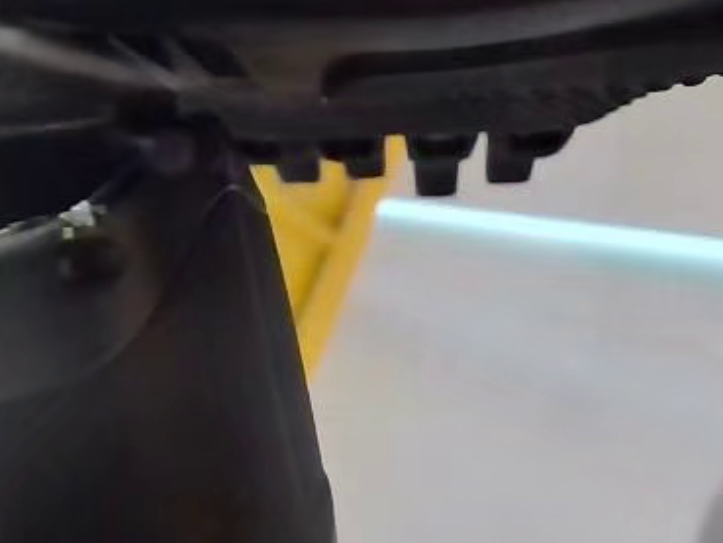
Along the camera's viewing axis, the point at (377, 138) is 3.6 inches out.
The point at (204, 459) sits 2.7 inches from the camera.
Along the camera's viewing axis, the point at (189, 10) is 2.2 inches out.
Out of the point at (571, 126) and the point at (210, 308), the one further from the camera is the point at (571, 126).
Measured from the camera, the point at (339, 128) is 3.2 inches away.
